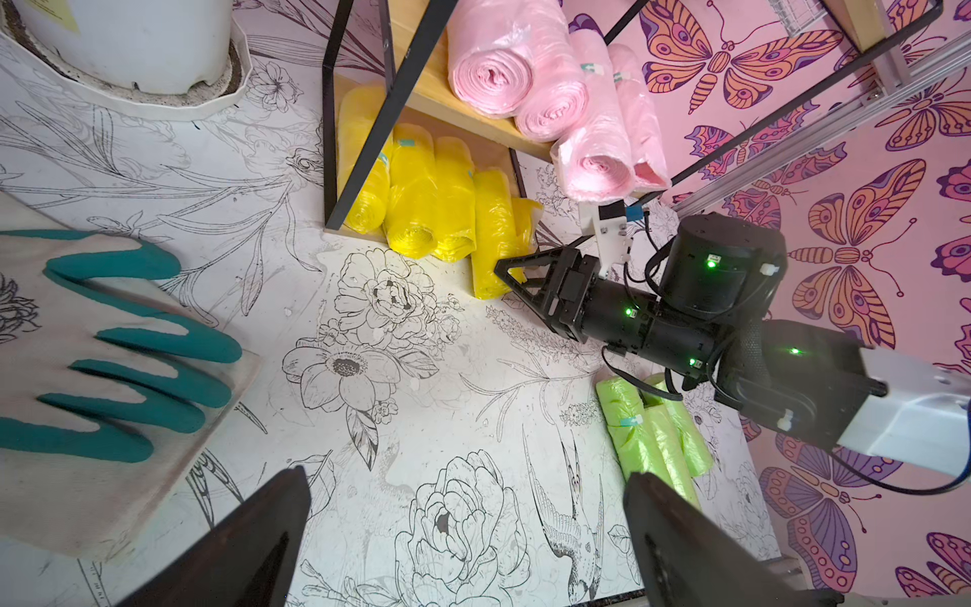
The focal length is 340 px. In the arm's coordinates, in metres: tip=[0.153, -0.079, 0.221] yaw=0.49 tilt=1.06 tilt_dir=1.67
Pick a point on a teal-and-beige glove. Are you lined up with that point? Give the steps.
Teal-and-beige glove: pixel (105, 357)
Going straight down, the gripper lands at: (308, 487)
Offset right in the image: about -0.129 m
Offset up in the image: about 0.063 m
Image right, in the arm's axes = (cos(yaw), sin(yaw)) = (cos(0.49), sin(0.49)) = (0.882, 0.471)
Image up, in the arm's axes = (-sin(yaw), cos(yaw)) = (-0.471, 0.882)
Move = offset right * image right + offset up * image up = -0.129 * (0.882, 0.471) + 0.063 * (-0.471, 0.882) = (-0.143, -0.005) m
Goal = tip + move = (0.153, -0.079) + (-0.143, -0.005) = (0.010, -0.084) m
Length of the move = sqrt((-0.143)^2 + (-0.005)^2) = 0.143 m
Lined up (within 0.02 m)? 0.143 >= 0.02, so no
